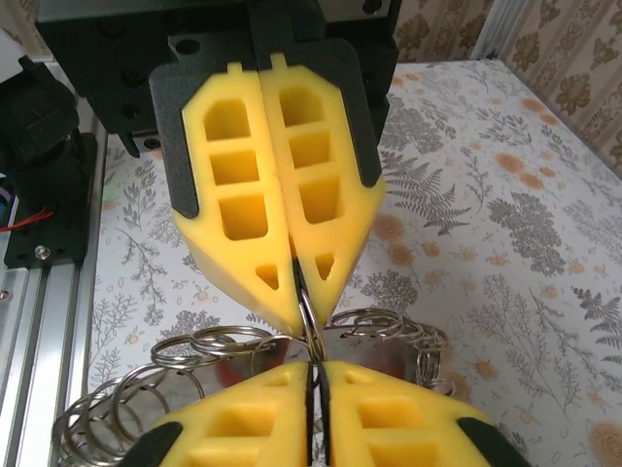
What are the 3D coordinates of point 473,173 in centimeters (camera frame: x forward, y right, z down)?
(52.8, 22.3, -8.3)

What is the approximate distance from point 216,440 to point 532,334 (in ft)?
1.347

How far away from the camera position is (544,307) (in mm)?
406

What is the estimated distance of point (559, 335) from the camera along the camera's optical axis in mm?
388

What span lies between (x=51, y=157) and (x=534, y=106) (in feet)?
2.344

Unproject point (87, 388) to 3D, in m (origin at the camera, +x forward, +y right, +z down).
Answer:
(0.315, -0.190, 0.130)

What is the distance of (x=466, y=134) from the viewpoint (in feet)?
1.911

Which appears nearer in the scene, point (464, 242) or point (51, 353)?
point (51, 353)

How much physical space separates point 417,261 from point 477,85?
16.77 inches

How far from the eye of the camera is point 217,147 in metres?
0.088

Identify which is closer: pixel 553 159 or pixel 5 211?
pixel 5 211

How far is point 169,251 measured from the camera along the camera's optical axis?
404 millimetres

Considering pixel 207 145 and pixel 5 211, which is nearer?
pixel 207 145

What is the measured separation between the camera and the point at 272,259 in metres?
0.087

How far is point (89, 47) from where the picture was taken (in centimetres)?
9.9

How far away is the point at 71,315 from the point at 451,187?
1.512 ft

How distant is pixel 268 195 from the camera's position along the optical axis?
0.289ft
